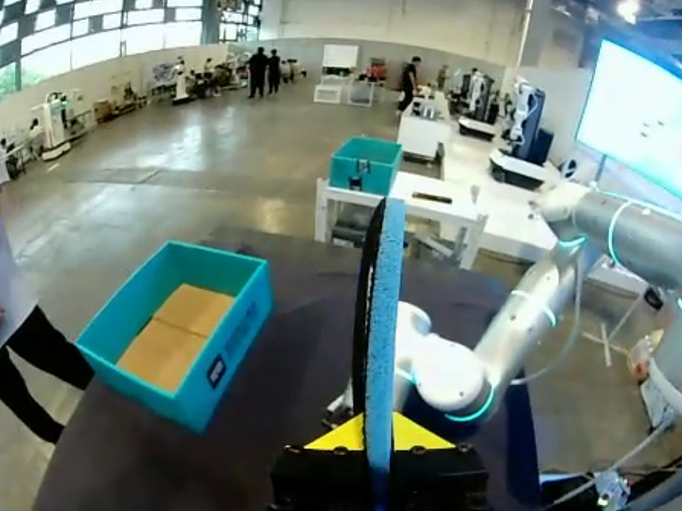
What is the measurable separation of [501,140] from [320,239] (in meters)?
3.320

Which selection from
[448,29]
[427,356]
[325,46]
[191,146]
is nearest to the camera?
[427,356]

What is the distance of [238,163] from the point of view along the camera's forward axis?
3.797m

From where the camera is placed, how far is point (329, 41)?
704.0 cm

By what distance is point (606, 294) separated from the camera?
85.62 inches

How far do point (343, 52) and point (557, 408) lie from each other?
8.383 m

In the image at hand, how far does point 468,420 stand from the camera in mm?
429

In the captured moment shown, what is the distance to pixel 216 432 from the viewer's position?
0.501 m

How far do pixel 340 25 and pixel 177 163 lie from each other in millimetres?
5879

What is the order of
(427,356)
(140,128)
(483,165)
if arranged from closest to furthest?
(427,356) < (483,165) < (140,128)

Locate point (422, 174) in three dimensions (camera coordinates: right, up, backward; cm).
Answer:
(93.8, 98.0, -365.1)

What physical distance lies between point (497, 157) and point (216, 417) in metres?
3.947

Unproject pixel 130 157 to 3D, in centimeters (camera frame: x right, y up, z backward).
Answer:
(-338.9, 164.2, -417.6)

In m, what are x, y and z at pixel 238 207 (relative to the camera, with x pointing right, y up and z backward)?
(-0.950, 0.453, -2.853)

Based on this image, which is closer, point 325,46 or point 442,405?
point 442,405

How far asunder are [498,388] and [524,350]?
77mm

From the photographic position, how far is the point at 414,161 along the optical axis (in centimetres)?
399.2

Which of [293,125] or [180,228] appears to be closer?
[180,228]

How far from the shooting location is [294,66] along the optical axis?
24.790 feet

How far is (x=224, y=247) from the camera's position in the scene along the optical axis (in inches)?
38.66

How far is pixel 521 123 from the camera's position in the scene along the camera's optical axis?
10.297 ft

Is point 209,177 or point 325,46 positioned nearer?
point 209,177

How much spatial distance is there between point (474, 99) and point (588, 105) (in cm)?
438.9
